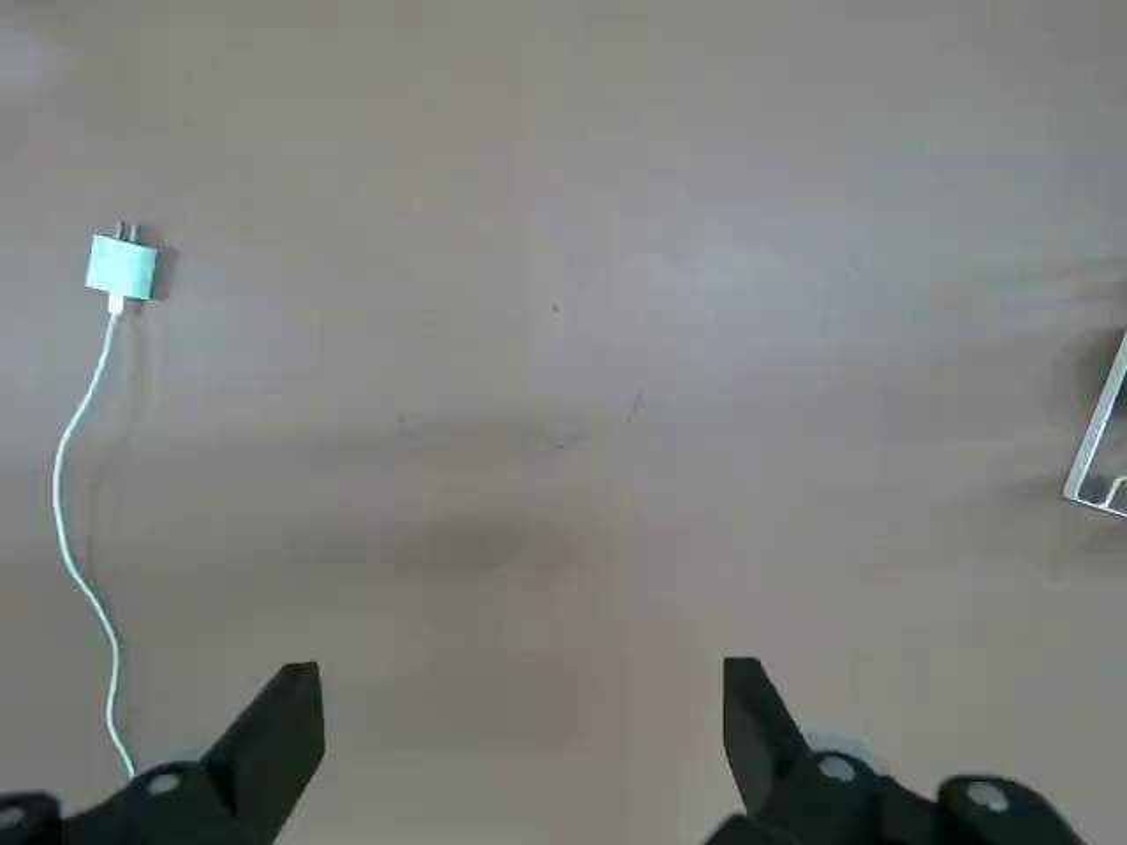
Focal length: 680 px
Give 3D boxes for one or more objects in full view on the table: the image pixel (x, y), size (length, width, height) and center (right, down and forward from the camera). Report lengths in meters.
- white charger with cable: [120, 266]; [0.439, 0.076, 0.024]; [-0.371, 0.057, 0.574] m

